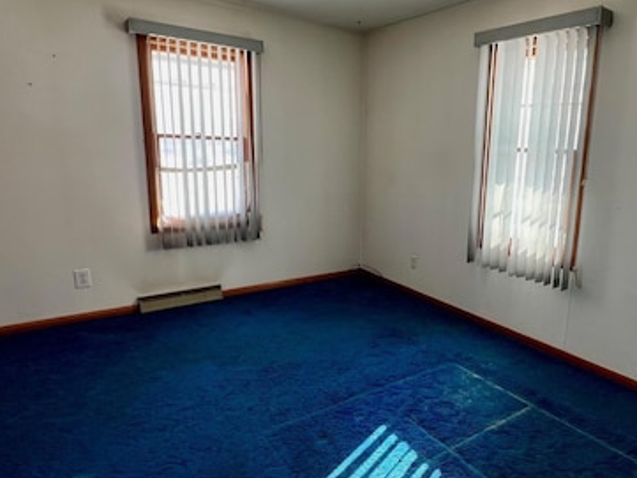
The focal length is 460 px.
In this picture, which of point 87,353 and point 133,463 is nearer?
point 133,463

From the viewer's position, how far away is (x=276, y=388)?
8.93 feet

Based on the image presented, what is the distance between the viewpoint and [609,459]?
6.18 ft

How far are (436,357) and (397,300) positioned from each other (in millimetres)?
1159

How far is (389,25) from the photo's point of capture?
419 centimetres

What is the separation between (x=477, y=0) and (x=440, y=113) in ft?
2.87

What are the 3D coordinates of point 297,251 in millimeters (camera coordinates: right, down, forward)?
(-152, 119, 4601)

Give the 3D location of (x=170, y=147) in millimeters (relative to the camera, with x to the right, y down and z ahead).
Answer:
(-1073, -704, 3840)

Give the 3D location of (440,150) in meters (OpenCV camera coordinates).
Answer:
(1.04, -0.74, 3.73)

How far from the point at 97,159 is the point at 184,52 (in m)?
1.02

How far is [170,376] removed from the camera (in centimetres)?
293

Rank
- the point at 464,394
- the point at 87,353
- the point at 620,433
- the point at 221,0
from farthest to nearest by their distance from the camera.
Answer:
the point at 221,0, the point at 87,353, the point at 464,394, the point at 620,433

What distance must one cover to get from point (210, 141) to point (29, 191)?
4.01 ft

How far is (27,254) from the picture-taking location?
3.62 meters

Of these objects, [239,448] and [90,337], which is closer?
[239,448]

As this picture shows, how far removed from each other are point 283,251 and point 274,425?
2.31 m

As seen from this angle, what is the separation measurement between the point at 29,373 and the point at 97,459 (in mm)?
1097

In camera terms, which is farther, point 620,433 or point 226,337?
point 226,337

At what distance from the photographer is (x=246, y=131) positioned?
13.5ft

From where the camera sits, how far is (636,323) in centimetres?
237

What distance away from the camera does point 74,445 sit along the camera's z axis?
2338 millimetres

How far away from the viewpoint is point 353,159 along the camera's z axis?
15.5 feet

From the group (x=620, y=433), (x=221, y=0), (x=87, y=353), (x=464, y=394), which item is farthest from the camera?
(x=221, y=0)
